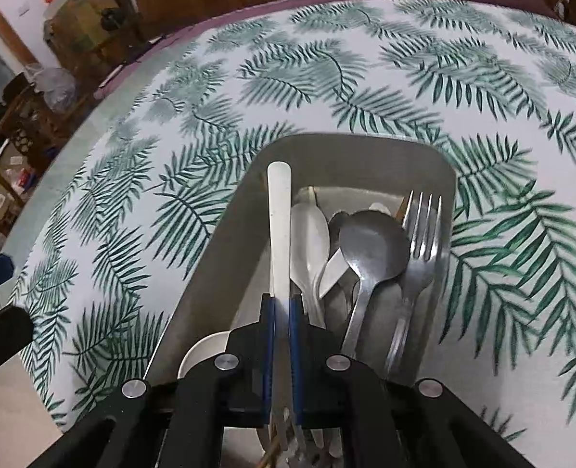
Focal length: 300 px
- Am I right that the spot at pixel (179, 249) is closer to the camera than the spot at pixel (284, 328), or not? Answer yes or no.
- No
- Am I right that the spot at pixel (293, 319) is closer to the camera than the spot at pixel (508, 68), or not? Answer yes or no.
- Yes
- Am I right that the spot at pixel (88, 168) is closer to the camera than the spot at pixel (206, 202), or not? Answer yes or no.
- No
- Tell me the distance between the spot at pixel (508, 68) and the spot at pixel (284, 328). Use cm. Answer in a sentence.
- The actual distance between the spot at pixel (508, 68) and the spot at pixel (284, 328) is close to 36.7 centimeters.
